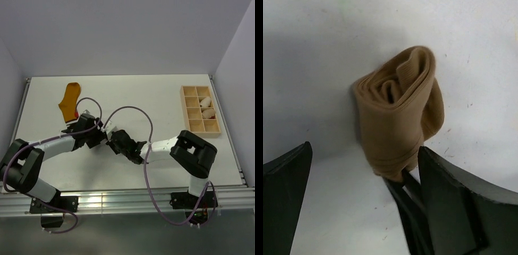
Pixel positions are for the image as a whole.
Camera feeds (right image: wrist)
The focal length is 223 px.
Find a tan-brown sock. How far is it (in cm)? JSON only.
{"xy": [400, 107], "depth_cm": 13.6}
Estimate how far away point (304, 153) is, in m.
0.13
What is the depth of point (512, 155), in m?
0.39
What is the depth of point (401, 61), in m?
0.16
